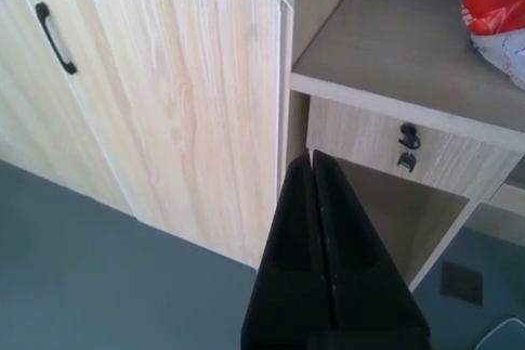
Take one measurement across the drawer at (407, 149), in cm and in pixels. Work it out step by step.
True size ≈ 29.1 cm
Edge pixels: (309, 121), (504, 178)
Size in pixels = √((504 − 309)² + (178 − 121)²) = 203 px
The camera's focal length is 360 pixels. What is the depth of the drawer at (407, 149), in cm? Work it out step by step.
Depth = focal length × true size ÷ size in pixels = 360 × 29.1 ÷ 203 = 51.6 cm
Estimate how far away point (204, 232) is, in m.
1.037
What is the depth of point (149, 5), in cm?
49.1
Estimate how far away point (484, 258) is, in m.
1.141
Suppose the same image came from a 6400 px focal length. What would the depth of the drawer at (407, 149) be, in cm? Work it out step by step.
Depth = focal length × true size ÷ size in pixels = 6400 × 29.1 ÷ 203 = 917.4 cm
